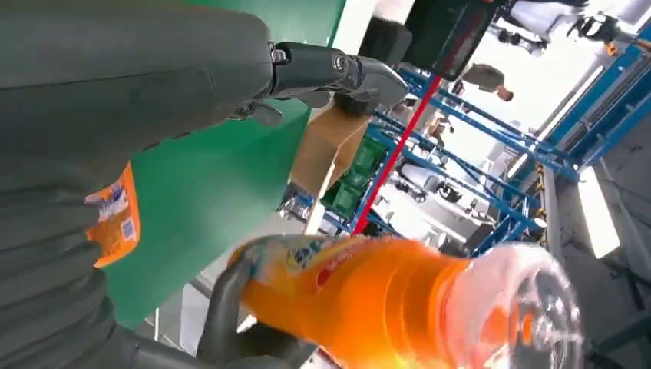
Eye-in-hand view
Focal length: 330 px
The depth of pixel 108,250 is 369 millimetres.
